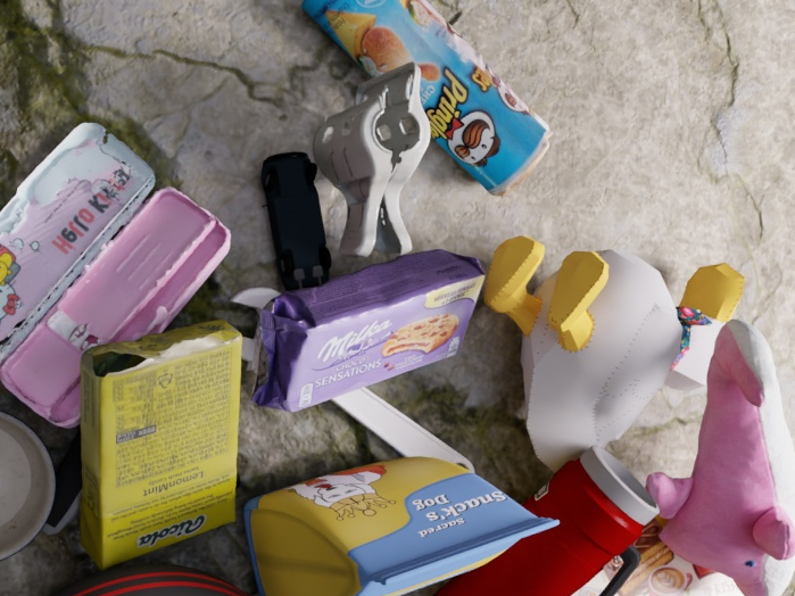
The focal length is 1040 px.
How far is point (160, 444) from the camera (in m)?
0.749
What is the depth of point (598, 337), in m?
0.844
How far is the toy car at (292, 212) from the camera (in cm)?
85.4
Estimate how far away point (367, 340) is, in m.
0.806
